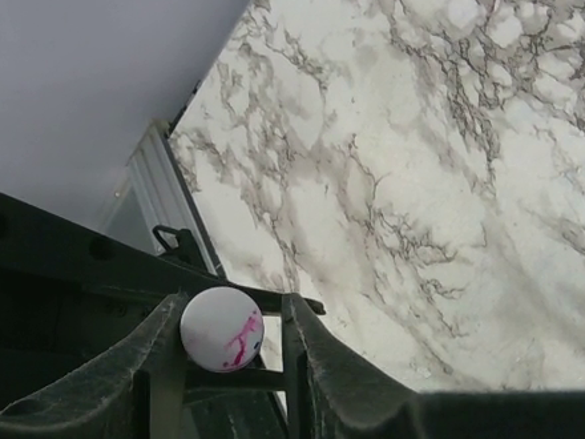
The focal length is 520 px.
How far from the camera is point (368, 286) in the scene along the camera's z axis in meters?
0.446

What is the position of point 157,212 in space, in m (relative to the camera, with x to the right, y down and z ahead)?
(-0.187, -0.010, 0.711)

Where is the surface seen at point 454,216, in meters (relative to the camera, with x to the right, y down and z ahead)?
(0.120, -0.002, 0.398)

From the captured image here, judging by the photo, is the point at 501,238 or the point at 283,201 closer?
the point at 501,238

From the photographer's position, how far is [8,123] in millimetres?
651

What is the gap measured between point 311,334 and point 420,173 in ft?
1.101

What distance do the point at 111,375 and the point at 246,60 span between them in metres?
0.564

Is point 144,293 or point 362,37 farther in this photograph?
point 362,37

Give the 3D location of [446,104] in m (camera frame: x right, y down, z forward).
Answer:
(0.119, -0.089, 0.414)

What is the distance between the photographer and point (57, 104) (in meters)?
0.662

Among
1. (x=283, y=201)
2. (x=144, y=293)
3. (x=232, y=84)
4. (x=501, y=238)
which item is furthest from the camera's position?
(x=232, y=84)

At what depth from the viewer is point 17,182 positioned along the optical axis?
2.382ft

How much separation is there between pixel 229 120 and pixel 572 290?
0.411 meters

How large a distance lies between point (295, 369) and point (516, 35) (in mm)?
365

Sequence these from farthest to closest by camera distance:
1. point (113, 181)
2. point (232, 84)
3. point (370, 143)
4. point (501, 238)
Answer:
point (113, 181) > point (232, 84) > point (370, 143) > point (501, 238)

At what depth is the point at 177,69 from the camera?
2.302 feet

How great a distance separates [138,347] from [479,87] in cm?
36.3

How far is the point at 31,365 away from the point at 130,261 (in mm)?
43

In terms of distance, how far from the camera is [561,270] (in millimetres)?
340

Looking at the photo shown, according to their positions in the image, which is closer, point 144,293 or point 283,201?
point 144,293

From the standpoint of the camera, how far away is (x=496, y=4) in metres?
0.394

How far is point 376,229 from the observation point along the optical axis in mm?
447

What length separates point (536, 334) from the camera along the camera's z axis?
0.346 meters
